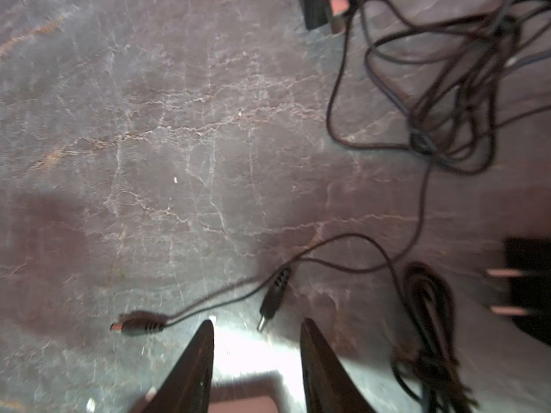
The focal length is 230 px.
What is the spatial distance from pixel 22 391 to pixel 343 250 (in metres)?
0.240

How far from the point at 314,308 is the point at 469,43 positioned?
132 mm

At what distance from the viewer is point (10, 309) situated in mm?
158

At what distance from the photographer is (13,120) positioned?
166 millimetres

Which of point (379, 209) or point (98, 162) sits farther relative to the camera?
point (98, 162)

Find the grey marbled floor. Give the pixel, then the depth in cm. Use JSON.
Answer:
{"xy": [142, 161], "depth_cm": 14.3}

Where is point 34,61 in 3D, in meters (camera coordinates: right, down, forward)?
(-0.193, -0.109, 0.165)

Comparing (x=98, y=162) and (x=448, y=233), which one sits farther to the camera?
(x=98, y=162)

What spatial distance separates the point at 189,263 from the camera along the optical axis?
134 millimetres

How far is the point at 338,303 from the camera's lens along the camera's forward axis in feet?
0.390

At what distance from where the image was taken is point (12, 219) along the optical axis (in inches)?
6.38

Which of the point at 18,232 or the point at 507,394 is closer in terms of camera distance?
the point at 507,394

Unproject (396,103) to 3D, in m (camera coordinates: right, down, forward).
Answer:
(0.056, -0.046, 0.115)

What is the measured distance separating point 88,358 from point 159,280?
7.4 cm

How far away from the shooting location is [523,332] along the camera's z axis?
107mm

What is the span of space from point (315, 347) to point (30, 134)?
241 mm

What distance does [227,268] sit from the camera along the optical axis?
0.130m

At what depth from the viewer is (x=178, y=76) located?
14.1 cm
